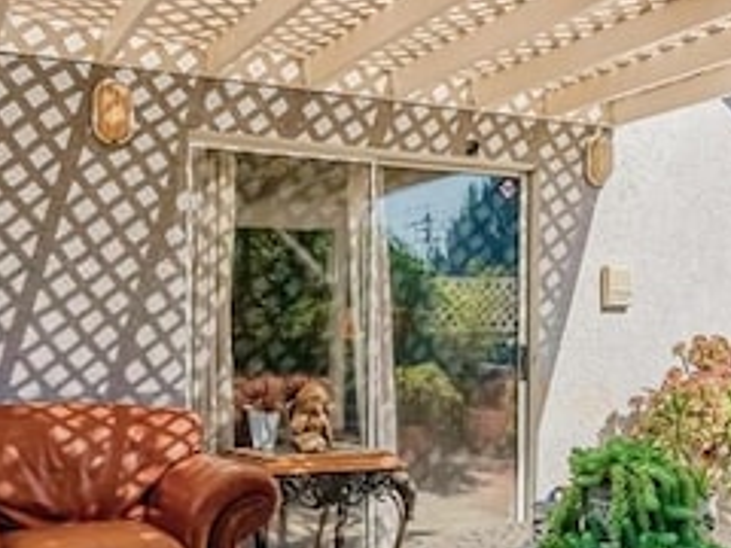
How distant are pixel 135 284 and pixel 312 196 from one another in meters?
1.06

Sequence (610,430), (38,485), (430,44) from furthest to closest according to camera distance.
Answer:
1. (610,430)
2. (430,44)
3. (38,485)

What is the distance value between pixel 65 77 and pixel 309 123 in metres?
1.23

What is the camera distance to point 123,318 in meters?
5.30

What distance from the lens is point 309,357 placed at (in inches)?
222

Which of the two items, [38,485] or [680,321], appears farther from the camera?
[680,321]

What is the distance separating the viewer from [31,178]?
203 inches

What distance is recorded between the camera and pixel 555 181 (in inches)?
246

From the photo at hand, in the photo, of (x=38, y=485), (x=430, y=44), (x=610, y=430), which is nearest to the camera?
(x=38, y=485)

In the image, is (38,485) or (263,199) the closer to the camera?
(38,485)

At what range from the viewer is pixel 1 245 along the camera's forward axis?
5.09 metres

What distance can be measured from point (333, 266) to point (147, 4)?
1964 mm

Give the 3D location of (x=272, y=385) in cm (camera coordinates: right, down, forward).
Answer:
(-48, 59, 555)

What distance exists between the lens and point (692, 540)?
2.63 meters

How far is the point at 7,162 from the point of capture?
16.8 ft

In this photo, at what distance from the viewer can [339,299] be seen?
18.7ft

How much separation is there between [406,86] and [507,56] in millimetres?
565

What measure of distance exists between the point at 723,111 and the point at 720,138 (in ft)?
0.60

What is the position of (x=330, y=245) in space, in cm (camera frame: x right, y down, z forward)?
(-18, -15, 573)

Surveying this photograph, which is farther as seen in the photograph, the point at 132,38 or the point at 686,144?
the point at 686,144

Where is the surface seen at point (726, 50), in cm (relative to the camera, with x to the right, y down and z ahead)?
(172, -106, 491)

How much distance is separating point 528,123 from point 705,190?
138cm

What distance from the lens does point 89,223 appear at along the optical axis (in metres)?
5.25
